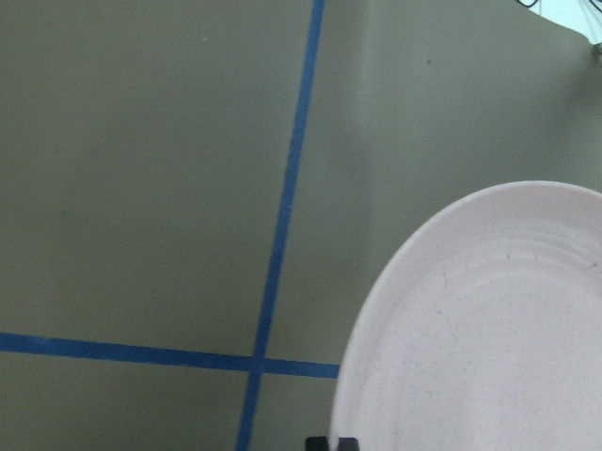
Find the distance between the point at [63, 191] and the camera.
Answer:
approximately 26.9 centimetres
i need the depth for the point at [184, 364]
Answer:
approximately 28.4 centimetres
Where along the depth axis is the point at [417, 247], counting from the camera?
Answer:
approximately 17.7 centimetres
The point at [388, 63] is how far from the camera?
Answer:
approximately 38.1 centimetres
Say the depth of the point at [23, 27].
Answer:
approximately 27.0 centimetres
